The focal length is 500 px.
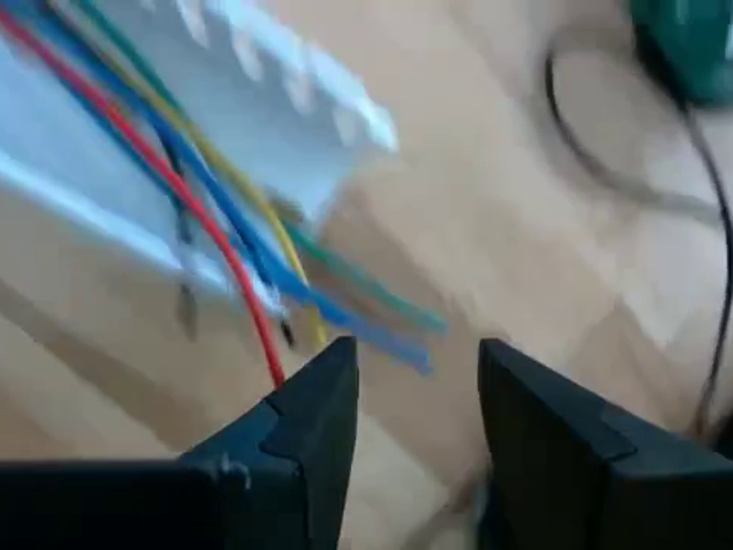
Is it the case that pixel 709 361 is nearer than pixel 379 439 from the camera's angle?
No

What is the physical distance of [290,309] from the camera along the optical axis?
0.513ft

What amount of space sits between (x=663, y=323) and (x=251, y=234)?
161mm

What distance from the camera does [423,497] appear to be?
0.17 m

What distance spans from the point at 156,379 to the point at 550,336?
134 millimetres

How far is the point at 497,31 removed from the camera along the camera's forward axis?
163 millimetres

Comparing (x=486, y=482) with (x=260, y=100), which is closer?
(x=260, y=100)

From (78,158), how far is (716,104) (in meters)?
0.22

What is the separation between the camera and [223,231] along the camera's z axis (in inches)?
5.83

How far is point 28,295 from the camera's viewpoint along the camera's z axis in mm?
137

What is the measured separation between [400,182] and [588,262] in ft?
0.26

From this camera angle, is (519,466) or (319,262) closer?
(519,466)

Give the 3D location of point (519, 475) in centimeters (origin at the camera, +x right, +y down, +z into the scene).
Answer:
(2.6, 3.4, 8.2)

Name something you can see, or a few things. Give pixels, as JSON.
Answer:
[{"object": "cables", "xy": [200, 213]}]

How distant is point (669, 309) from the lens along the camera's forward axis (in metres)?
0.19

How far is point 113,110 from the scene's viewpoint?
0.14m

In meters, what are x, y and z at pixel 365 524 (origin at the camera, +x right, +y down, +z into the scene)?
(0.000, 0.086, 0.169)

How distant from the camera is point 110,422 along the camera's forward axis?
14.5 cm
